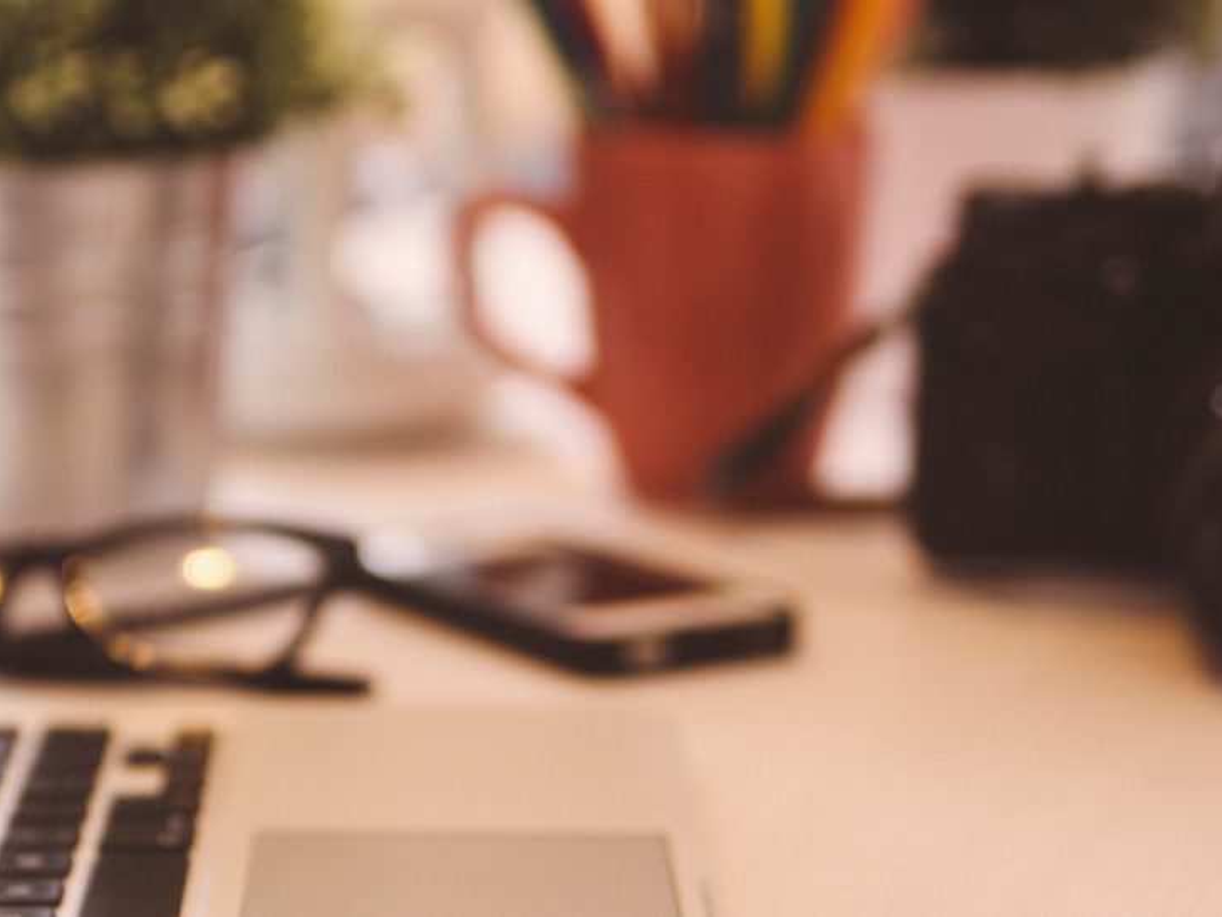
Grasp planning: width of the pencil cup at (x=699, y=292)?

10.7 centimetres

Give me the depth of the eyeglasses.

47.5 centimetres

What's the camera's distance to the smartphone?

45.9 centimetres

closer to camera: the metal bucket planter or the pencil cup at (x=699, y=292)?

The metal bucket planter

